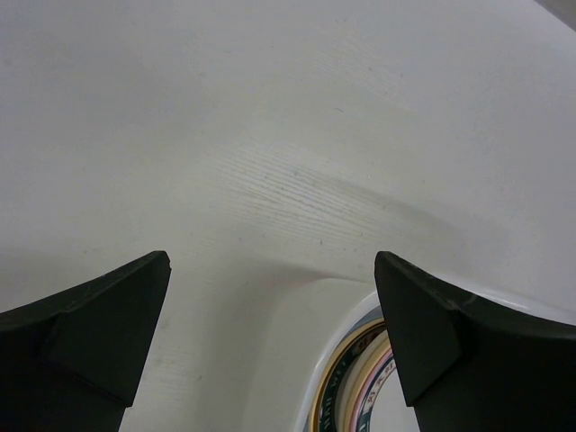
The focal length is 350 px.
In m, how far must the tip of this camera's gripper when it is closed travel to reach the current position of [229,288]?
0.208

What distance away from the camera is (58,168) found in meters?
0.291

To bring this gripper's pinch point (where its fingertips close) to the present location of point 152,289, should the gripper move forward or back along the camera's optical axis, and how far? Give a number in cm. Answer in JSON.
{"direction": "back", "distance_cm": 2.1}

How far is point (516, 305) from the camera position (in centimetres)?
28.3

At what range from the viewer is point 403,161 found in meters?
0.414

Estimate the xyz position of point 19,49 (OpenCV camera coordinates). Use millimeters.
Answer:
(-217, -137, 280)

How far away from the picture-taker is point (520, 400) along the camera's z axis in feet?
0.203

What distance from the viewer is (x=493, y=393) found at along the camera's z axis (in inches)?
2.65

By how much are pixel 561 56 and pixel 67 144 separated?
650 millimetres

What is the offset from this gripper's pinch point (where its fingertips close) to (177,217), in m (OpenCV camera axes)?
(-0.099, -0.020, 0.177)

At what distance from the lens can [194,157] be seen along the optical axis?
1.085ft

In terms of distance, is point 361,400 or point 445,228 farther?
point 445,228

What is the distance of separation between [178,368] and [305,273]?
154mm

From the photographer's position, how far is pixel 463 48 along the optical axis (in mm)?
445

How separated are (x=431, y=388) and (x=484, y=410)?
0.022 meters

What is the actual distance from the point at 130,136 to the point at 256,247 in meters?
0.154

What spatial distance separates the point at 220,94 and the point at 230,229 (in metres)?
0.131

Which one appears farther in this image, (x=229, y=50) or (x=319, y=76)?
(x=319, y=76)

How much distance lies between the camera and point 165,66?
0.320 meters

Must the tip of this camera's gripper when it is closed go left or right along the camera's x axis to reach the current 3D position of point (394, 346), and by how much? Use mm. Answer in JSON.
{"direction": "right", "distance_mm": 42}

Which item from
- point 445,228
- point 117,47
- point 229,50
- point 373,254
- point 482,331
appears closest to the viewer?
point 482,331

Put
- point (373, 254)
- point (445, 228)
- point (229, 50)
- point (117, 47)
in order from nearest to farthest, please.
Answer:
point (117, 47) < point (229, 50) < point (373, 254) < point (445, 228)

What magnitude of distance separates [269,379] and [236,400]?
0.126 ft

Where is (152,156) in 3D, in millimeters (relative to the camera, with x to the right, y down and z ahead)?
(-125, -59, 317)

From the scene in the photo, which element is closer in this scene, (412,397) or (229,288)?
(412,397)

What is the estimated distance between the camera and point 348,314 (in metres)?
0.229

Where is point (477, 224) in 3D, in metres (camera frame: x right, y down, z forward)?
(0.247, 0.005, 0.461)
